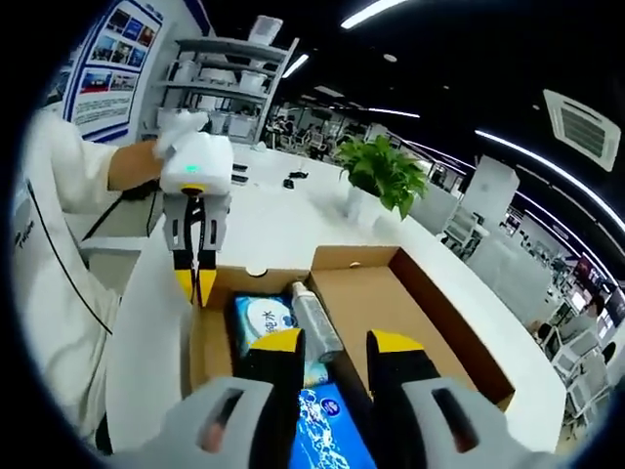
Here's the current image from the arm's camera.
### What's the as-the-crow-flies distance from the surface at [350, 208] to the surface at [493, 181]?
Taking depth into account, the surface at [350, 208] and the surface at [493, 181] are 198.9 in apart.

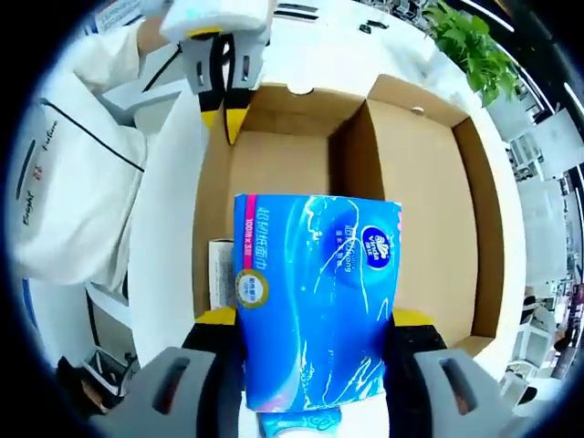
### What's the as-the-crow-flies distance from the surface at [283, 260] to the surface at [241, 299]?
Taking depth into account, the surface at [283, 260] and the surface at [241, 299] are 1.1 in apart.

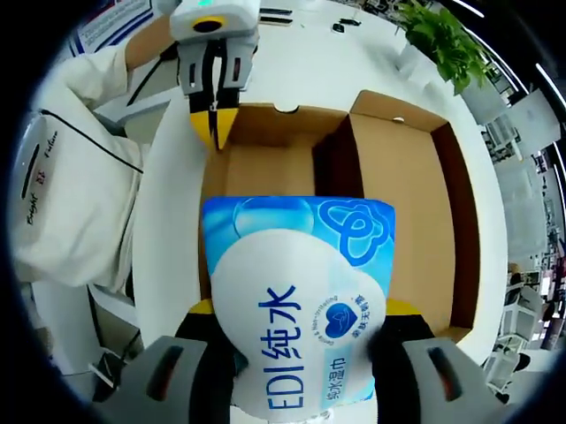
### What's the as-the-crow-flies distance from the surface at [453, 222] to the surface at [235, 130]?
Taking depth into account, the surface at [453, 222] and the surface at [235, 130] are 12.6 in apart.

